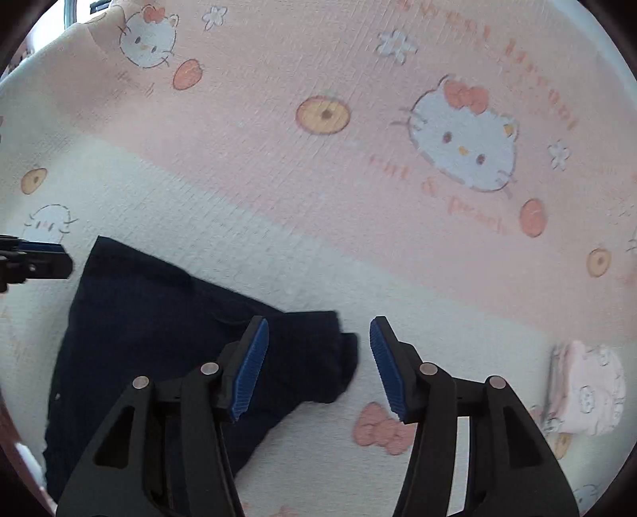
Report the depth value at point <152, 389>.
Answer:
approx. 0.061 meters
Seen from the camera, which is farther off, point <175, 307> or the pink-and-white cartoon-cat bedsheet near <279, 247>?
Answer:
the pink-and-white cartoon-cat bedsheet near <279, 247>
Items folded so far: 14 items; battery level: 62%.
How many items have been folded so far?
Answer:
So far, 14 items have been folded.
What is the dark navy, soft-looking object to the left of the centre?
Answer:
It is a piece of dark navy fabric, possibly a folded garment.
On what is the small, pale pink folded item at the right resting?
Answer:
On the cartoon-cat printed sheet
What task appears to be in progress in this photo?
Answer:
A robotic gripper appears to be handling or folding pieces of fabric.
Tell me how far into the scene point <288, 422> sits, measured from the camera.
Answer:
approx. 0.119 meters
